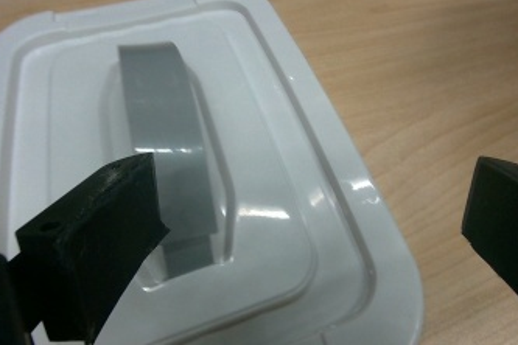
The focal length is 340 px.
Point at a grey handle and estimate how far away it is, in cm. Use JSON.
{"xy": [164, 128], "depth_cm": 12.3}
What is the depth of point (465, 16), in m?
0.23
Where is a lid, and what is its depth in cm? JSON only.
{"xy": [277, 128], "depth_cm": 17.8}
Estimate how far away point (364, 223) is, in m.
0.15
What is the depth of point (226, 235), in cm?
14.6
